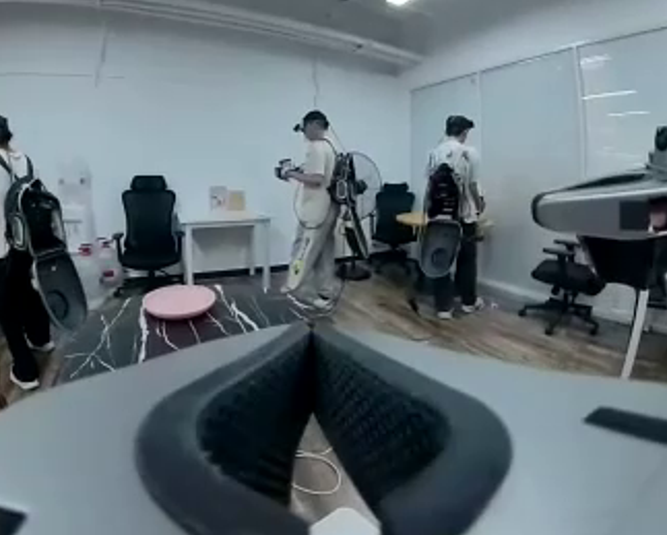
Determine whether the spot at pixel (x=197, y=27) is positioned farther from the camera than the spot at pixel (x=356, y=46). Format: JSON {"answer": false}
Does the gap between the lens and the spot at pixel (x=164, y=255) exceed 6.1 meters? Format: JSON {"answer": false}
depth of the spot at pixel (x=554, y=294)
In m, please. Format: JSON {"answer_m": 2.52}
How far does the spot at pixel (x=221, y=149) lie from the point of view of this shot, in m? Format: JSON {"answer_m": 2.95}
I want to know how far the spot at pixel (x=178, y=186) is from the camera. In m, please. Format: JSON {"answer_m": 2.84}
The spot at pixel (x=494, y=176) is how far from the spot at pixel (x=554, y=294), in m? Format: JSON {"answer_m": 1.33}
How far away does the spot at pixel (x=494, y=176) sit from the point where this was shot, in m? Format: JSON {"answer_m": 3.06}
